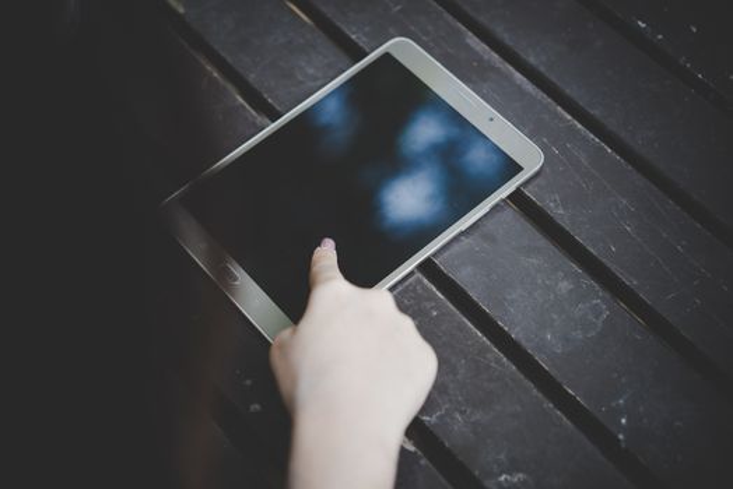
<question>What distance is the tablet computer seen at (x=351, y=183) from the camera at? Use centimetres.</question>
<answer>Its depth is about 53.7 centimetres.</answer>
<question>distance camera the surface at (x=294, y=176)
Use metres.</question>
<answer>Estimated at 0.543 metres.</answer>
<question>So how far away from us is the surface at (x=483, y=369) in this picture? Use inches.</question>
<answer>Looks like 20.0 inches.</answer>
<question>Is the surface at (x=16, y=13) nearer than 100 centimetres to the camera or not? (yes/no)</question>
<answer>Yes.</answer>
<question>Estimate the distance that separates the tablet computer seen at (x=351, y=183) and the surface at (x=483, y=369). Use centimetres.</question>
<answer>Around 12.1 centimetres.</answer>
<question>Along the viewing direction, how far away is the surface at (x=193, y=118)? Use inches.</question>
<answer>About 22.2 inches.</answer>
